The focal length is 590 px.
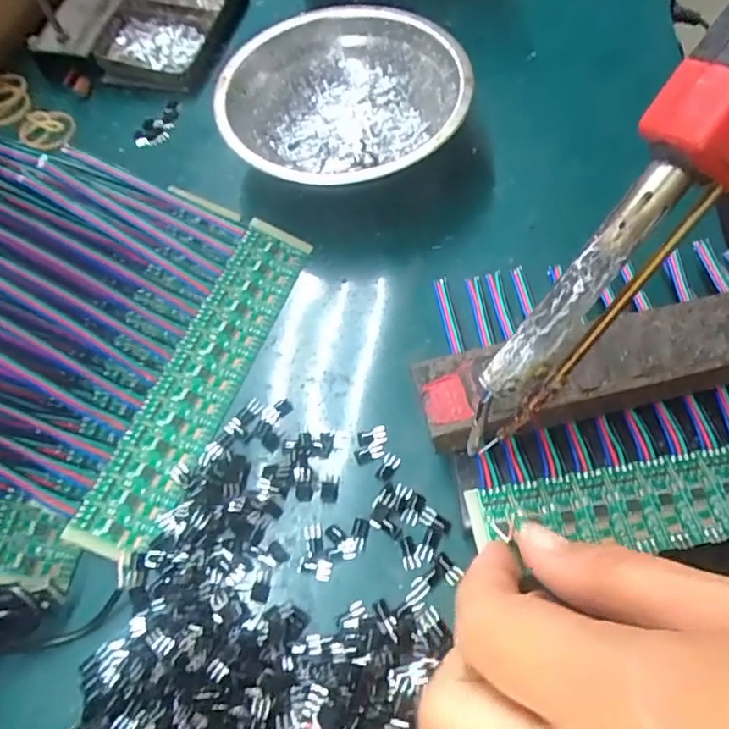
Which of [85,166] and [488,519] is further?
[85,166]

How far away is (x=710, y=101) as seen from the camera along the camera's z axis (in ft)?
0.487

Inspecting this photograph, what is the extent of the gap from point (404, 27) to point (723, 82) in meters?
0.214

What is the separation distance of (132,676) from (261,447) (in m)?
0.092

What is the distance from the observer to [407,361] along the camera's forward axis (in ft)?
0.866

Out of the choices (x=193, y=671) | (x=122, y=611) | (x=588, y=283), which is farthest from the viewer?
(x=122, y=611)

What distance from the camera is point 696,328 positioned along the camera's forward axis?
222mm

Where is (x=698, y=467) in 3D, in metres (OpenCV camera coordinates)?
(0.123, 0.038, 0.215)

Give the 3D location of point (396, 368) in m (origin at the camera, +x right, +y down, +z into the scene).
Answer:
(0.014, 0.002, 0.262)

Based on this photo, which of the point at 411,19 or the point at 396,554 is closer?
the point at 396,554

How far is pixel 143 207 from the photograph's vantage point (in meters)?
0.285

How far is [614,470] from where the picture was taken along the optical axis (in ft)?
0.718

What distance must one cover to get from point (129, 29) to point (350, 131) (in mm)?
182

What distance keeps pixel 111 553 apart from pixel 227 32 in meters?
0.326

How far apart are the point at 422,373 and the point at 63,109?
0.978 ft

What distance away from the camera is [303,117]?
0.337 metres

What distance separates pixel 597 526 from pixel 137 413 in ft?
0.608

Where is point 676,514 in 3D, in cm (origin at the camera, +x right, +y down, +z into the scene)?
(11.1, 5.3, 20.7)

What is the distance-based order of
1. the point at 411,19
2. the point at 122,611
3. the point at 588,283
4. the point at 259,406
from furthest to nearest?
the point at 411,19
the point at 259,406
the point at 122,611
the point at 588,283

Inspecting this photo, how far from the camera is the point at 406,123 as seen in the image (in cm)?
32.2

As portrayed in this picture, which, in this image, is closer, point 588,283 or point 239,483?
point 588,283

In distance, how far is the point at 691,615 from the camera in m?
0.135

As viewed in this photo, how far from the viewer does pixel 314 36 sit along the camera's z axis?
32.7 cm
